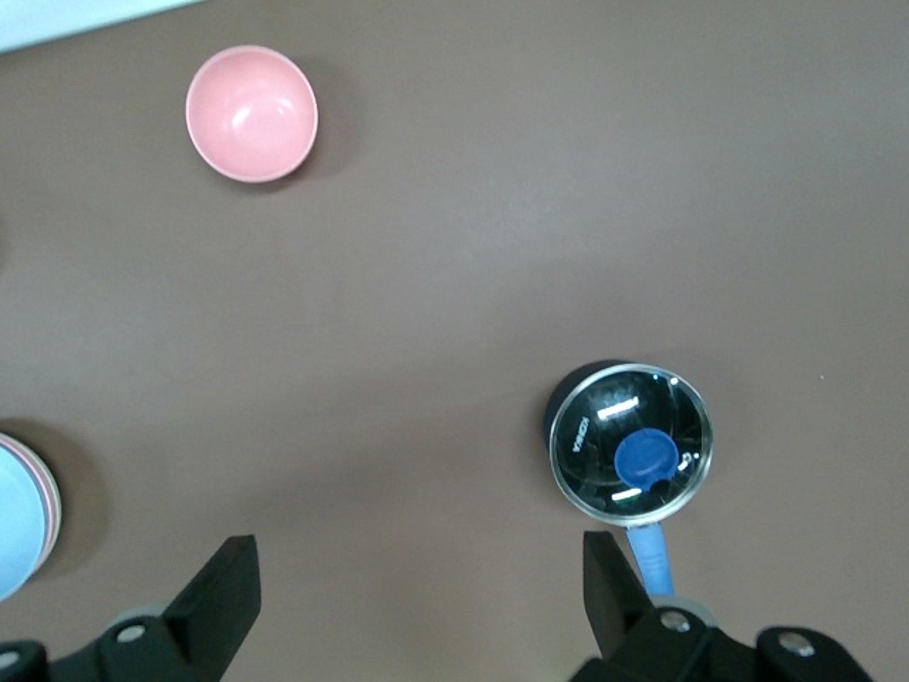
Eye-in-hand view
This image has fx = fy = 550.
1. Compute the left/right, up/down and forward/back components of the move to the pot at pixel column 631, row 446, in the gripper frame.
right: 18.1 cm / down: 8.2 cm / forward: 35.7 cm
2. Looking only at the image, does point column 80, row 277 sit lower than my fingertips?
no
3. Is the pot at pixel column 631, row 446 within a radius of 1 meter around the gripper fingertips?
yes
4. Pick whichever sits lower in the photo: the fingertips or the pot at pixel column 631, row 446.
the fingertips
